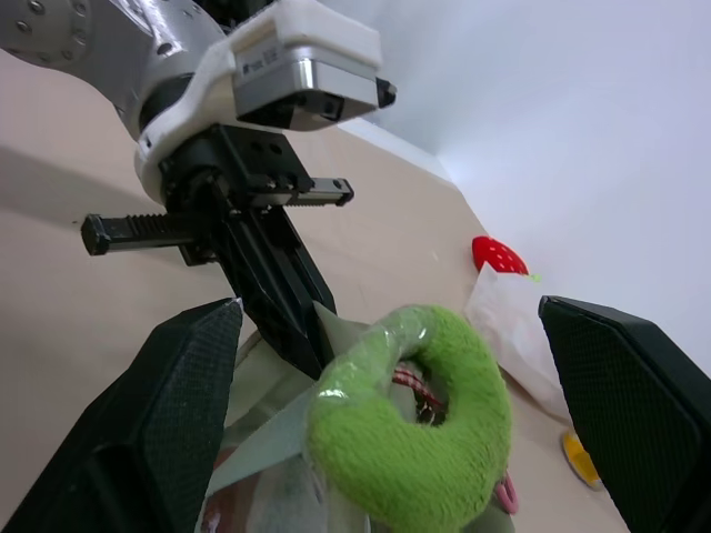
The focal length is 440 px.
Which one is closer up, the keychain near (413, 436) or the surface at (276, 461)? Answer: I'd say the keychain near (413, 436).
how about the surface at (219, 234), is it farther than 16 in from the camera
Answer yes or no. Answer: No.
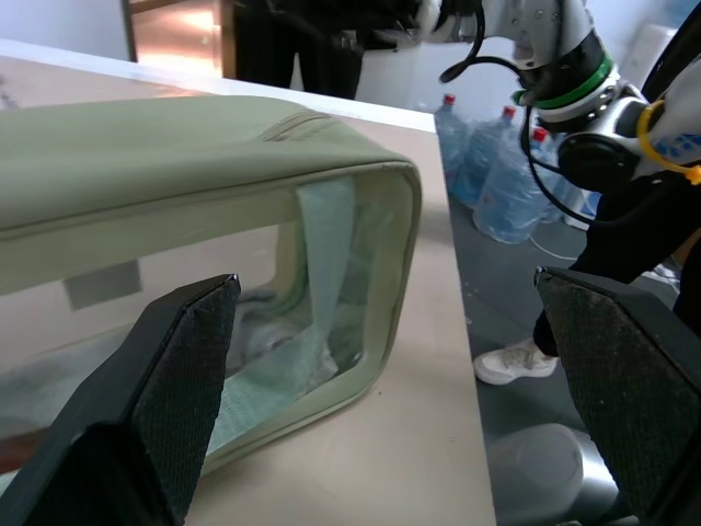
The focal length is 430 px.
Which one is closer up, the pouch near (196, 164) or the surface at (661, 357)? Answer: I'd say the surface at (661, 357).
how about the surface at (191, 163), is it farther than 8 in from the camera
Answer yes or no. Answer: No.
